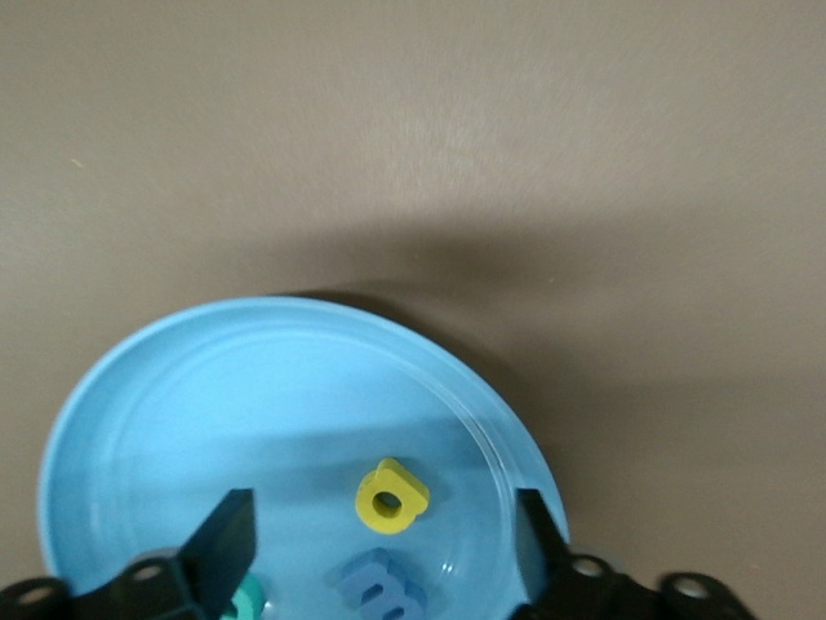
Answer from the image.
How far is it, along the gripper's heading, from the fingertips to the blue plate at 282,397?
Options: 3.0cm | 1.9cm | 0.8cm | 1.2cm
3.0cm
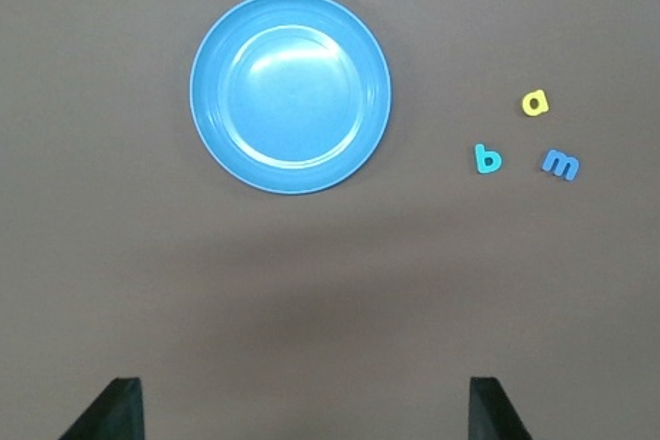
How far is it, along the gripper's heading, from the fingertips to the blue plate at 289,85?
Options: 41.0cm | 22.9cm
41.0cm
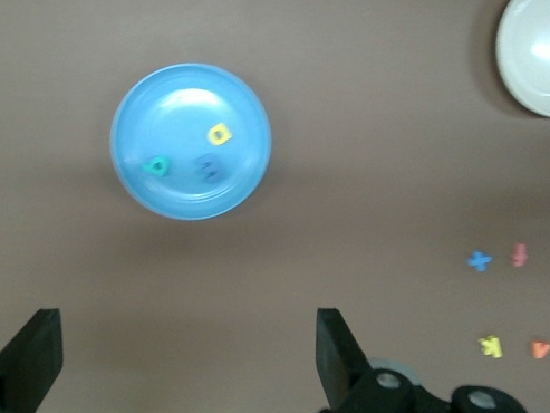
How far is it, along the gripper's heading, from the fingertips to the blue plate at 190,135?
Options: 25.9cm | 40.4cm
40.4cm
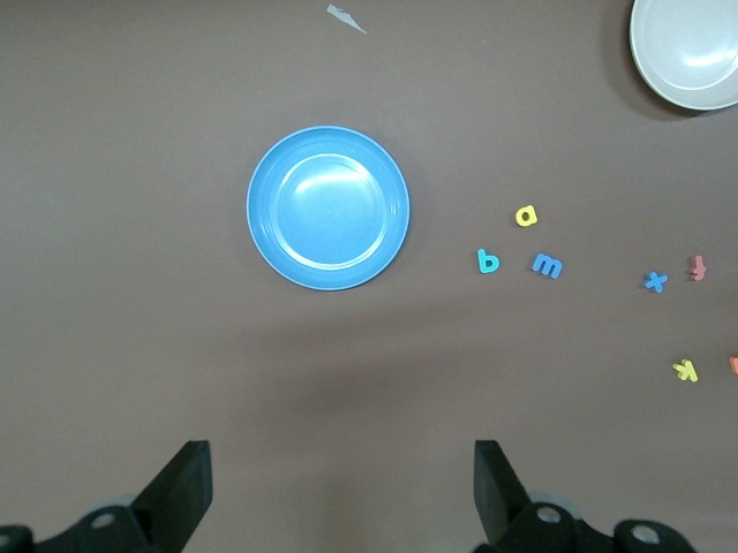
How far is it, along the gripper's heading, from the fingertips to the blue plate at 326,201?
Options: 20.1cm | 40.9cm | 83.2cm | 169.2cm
40.9cm
